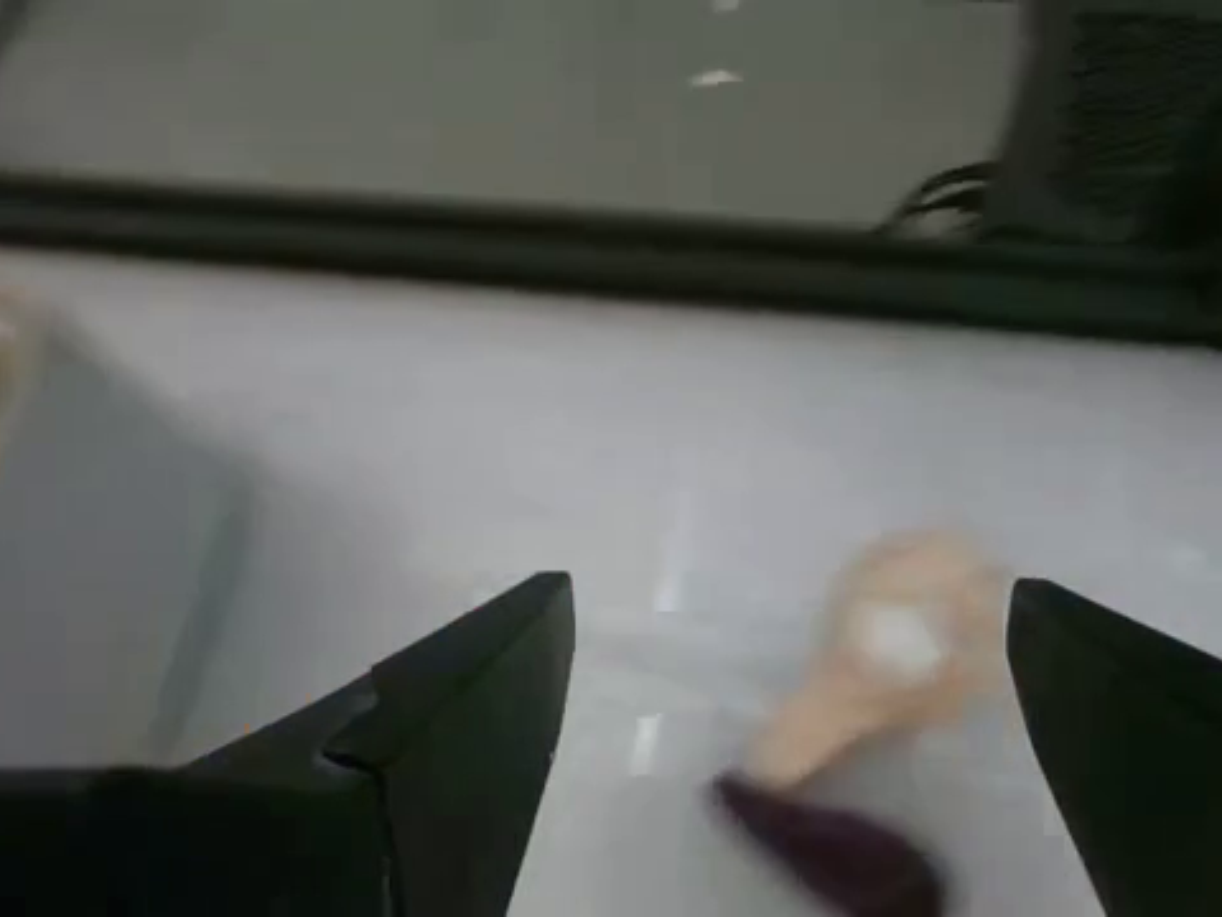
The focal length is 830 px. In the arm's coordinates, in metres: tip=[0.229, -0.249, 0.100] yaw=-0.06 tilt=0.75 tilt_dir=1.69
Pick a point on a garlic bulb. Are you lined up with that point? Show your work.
Garlic bulb: pixel (897, 638)
Spot straight below the gripper: (833, 678)
Error right in the image ≈ 0.014 m
Error up in the image ≈ 0.007 m
Image right, in the arm's axes = (cos(yaw), sin(yaw)) = (cos(-0.06), sin(-0.06)) = (0.998, -0.060)
Image up, in the arm's axes = (-sin(yaw), cos(yaw)) = (0.060, 0.998)
Move = error right · image right + error up · image up = 0.014 · (0.998, -0.060) + 0.007 · (0.060, 0.998) = (0.014, 0.006) m
Target = tip + move = (0.229, -0.249) + (0.014, 0.006) = (0.243, -0.243) m
Distance to move = √(0.014² + 0.006²) = 0.015 m
Lined up (within 0.02 m)? 0.015 < 0.02, so yes
